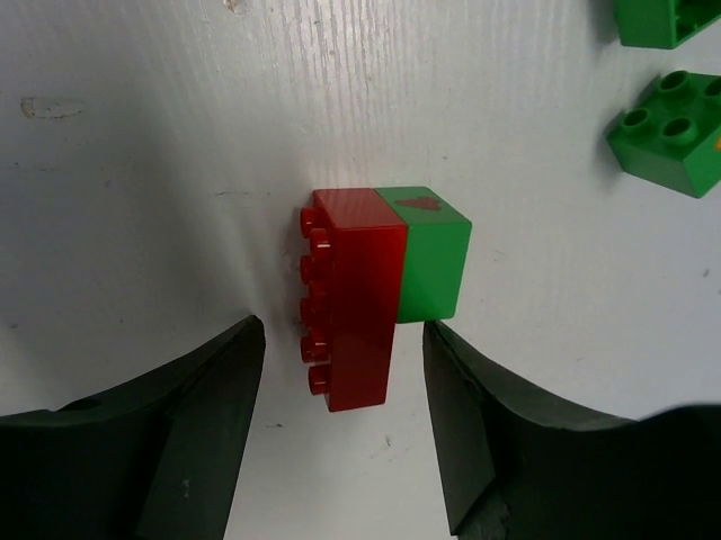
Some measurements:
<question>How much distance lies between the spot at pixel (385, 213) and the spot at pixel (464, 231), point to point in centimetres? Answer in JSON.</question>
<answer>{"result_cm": 2.2}</answer>
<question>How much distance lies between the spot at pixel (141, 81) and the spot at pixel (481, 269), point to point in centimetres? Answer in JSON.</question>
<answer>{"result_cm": 12.7}</answer>
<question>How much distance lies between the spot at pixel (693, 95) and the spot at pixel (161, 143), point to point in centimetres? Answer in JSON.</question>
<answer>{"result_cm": 16.3}</answer>
